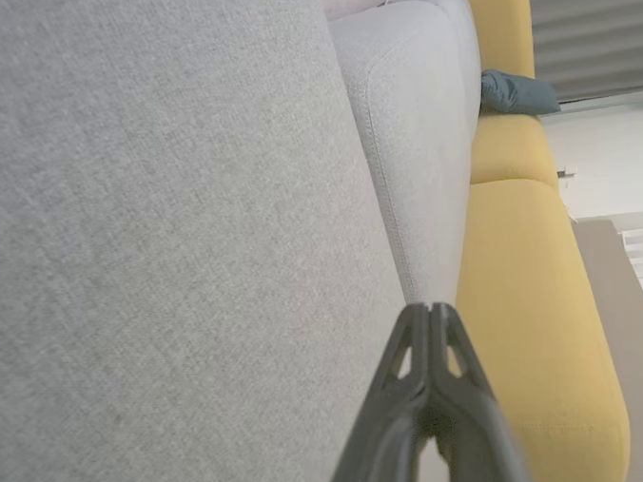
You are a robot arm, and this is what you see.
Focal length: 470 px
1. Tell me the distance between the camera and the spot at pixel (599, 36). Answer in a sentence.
In this image, the depth of the spot at pixel (599, 36) is roughly 315.3 centimetres.
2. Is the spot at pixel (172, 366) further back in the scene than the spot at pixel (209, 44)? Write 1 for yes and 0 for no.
0
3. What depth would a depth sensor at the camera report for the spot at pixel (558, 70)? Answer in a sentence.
The spot at pixel (558, 70) has a depth from the camera of 335.5 centimetres.
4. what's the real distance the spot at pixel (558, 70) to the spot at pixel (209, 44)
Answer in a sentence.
The spot at pixel (558, 70) and the spot at pixel (209, 44) are 383.5 centimetres apart.
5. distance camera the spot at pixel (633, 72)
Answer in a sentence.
The camera's distance to the spot at pixel (633, 72) comes out to 316.6 centimetres.
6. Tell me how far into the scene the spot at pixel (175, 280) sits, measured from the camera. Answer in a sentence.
Measured from the camera, the spot at pixel (175, 280) is 18.9 centimetres away.
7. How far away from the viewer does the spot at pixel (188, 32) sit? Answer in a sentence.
The spot at pixel (188, 32) appears at a camera distance of 21.8 centimetres.
